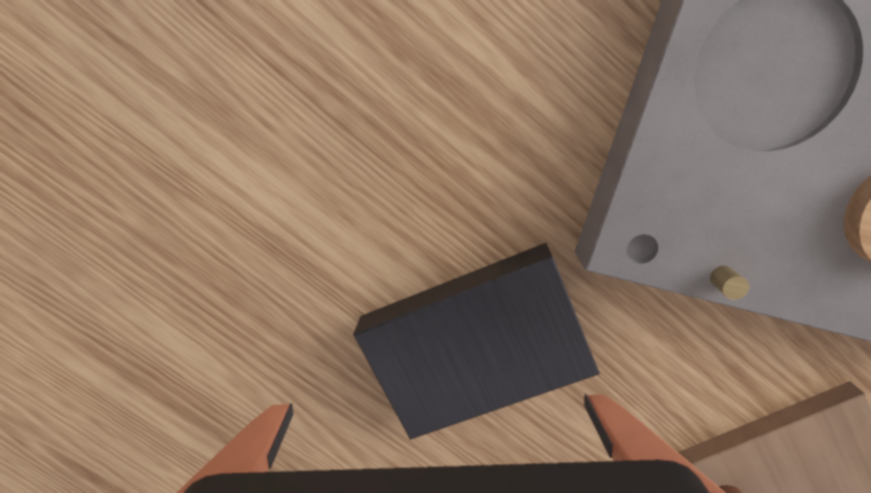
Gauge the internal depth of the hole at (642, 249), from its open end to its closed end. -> Approximately 0.4 cm
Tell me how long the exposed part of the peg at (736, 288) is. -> Approximately 1.1 cm
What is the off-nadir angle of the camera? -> Approximately 19 degrees
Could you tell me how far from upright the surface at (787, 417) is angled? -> Approximately 0 degrees
